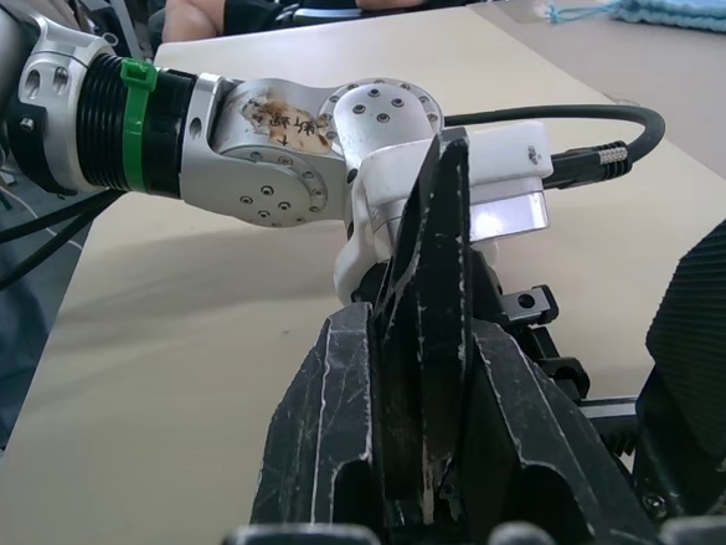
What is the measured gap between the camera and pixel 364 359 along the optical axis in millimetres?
70

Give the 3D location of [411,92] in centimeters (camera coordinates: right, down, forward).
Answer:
(2.1, -7.8, 21.2)

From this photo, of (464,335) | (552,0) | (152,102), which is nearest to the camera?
(464,335)

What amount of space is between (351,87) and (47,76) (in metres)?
0.121

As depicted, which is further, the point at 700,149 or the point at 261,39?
the point at 261,39

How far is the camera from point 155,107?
0.654ft

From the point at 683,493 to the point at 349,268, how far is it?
120mm

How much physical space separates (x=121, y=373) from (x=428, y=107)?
179 mm

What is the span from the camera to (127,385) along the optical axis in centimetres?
21.2

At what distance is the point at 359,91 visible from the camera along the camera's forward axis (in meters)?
0.214

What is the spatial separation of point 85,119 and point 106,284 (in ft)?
0.330

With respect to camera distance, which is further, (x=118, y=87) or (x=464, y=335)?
(x=118, y=87)

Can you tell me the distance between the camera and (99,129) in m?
0.198

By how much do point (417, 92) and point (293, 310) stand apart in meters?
0.117

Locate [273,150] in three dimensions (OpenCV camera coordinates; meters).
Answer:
(-0.037, -0.050, 0.203)

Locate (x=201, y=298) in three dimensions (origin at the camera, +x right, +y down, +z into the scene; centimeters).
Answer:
(-8.2, 1.4, 25.1)

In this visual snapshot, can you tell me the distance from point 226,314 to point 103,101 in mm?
107

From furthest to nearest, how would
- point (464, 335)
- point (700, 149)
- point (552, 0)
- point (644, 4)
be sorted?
point (552, 0) → point (644, 4) → point (700, 149) → point (464, 335)

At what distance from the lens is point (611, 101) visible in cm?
38.4

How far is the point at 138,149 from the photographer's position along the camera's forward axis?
0.202 metres

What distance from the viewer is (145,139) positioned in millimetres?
201

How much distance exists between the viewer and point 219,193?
0.218 m
